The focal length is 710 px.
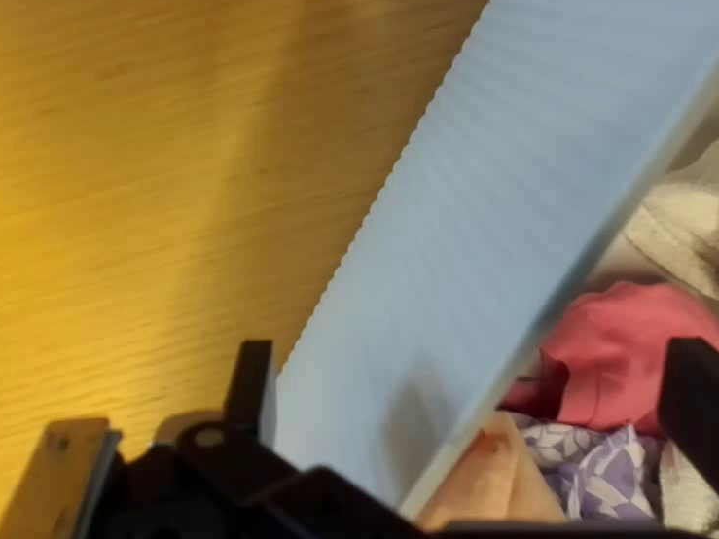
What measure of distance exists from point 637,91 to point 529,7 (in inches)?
3.54

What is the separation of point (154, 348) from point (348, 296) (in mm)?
98

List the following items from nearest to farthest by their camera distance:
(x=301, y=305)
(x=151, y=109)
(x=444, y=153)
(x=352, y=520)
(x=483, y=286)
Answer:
(x=352, y=520) < (x=483, y=286) < (x=444, y=153) < (x=151, y=109) < (x=301, y=305)

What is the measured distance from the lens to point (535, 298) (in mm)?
148

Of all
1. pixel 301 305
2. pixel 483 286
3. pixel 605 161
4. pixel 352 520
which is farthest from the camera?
pixel 301 305

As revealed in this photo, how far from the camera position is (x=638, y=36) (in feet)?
0.497

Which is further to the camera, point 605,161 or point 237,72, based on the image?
point 237,72

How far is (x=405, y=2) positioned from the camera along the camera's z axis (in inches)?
10.48

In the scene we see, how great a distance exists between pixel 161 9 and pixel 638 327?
8.58 inches

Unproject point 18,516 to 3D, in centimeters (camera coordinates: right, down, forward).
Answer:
(-4.4, 3.2, 9.0)

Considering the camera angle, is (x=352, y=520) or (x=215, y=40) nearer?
(x=352, y=520)

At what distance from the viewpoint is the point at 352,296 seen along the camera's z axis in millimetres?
268

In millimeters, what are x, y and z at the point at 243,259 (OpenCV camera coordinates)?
(-49, -4, 300)

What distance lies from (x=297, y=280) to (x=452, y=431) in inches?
6.24

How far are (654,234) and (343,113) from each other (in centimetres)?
13.1

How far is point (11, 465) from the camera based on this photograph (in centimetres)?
32.6

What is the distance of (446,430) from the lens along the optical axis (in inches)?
6.32

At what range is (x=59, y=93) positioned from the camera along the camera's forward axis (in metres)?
0.266

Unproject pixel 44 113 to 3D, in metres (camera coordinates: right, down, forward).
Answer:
(-0.118, -0.059, 0.268)

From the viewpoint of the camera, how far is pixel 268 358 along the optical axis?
0.463 ft

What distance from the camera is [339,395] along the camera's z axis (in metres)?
0.236

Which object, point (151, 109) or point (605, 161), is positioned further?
point (151, 109)

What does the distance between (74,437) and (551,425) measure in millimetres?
233
